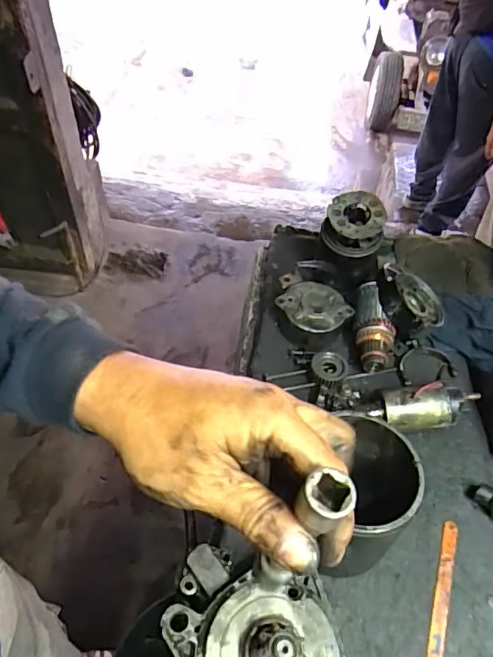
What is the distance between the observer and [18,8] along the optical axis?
1.08m

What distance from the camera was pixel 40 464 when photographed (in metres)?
1.35

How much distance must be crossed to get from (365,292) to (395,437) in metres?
0.23

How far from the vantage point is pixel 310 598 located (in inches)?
15.60

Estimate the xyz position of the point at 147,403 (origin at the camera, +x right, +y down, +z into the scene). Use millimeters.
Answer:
(-48, 37, 247)

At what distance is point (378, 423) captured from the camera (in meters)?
0.45

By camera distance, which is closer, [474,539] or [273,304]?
[474,539]

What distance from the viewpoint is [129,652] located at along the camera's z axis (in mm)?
837

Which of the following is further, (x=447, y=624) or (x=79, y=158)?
(x=79, y=158)

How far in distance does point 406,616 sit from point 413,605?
1.2 cm

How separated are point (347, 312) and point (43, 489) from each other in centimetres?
103.5

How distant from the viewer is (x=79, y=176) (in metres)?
1.52

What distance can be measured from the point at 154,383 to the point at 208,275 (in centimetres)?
155.8

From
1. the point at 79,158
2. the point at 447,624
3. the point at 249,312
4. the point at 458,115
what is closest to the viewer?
the point at 447,624

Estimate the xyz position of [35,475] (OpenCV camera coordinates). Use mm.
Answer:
(-552, 384, 1329)

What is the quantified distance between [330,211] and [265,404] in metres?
0.42

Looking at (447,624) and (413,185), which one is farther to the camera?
(413,185)

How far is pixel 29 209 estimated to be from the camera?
4.958 feet

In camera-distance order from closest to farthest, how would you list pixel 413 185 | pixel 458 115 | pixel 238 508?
pixel 238 508 < pixel 458 115 < pixel 413 185

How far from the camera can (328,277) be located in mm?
666

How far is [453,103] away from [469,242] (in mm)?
1695

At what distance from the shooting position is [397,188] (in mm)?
2664

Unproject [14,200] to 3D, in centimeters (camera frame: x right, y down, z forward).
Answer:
(-68.5, -37.9, 149.8)
